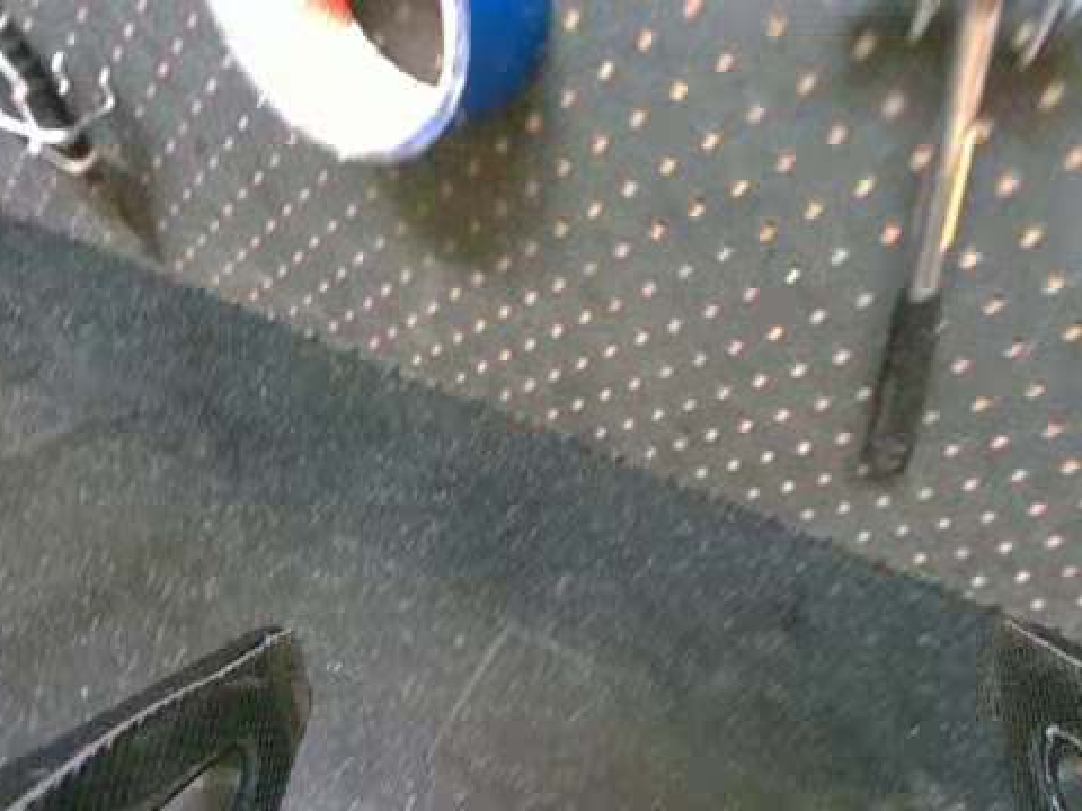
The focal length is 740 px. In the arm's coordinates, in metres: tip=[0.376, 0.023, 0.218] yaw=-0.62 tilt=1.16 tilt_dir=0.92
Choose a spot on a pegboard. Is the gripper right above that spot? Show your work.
Pegboard: pixel (630, 262)
Spot straight below the gripper: (644, 785)
Offset right in the image ≈ -0.012 m
Offset up in the image ≈ 0.148 m
Image right, in the arm's axes = (cos(yaw), sin(yaw)) = (cos(-0.62), sin(-0.62)) = (0.814, -0.581)
Image up, in the arm's axes = (-sin(yaw), cos(yaw)) = (0.581, 0.814)
Move = offset right × image right + offset up × image up = -0.012 × (0.814, -0.581) + 0.148 × (0.581, 0.814) = (0.076, 0.127) m
Goal = tip + move = (0.376, 0.023) + (0.076, 0.127) = (0.452, 0.150) m
Length of the move = √(0.076² + 0.127²) = 0.148 m
Lined up (within 0.02 m)? 0.148 ≥ 0.02, so no
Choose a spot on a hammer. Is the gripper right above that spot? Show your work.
Hammer: pixel (905, 381)
Spot straight below the gripper: (644, 785)
Offset right in the image ≈ 0.080 m
Offset up in the image ≈ 0.112 m
Image right, in the arm's axes = (cos(yaw), sin(yaw)) = (cos(-0.62), sin(-0.62)) = (0.814, -0.581)
Image up, in the arm's axes = (-sin(yaw), cos(yaw)) = (0.581, 0.814)
Move = offset right × image right + offset up × image up = 0.080 × (0.814, -0.581) + 0.112 × (0.581, 0.814) = (0.130, 0.045) m
Goal = tip + move = (0.376, 0.023) + (0.130, 0.045) = (0.506, 0.068) m
Length of the move = √(0.130² + 0.045²) = 0.138 m
Lined up (within 0.02 m)? 0.138 ≥ 0.02, so no
